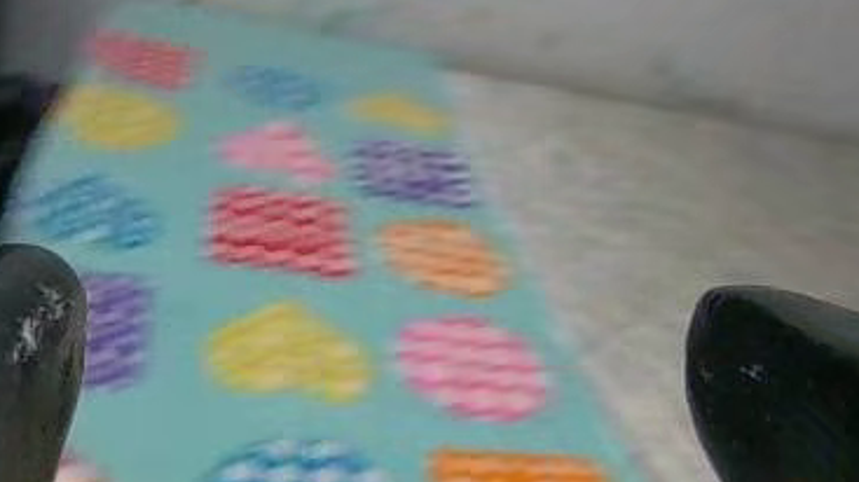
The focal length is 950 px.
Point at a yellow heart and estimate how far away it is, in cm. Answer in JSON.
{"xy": [277, 347], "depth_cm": 73.2}
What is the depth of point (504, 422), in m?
0.71
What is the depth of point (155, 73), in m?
1.11
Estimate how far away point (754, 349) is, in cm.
8.9
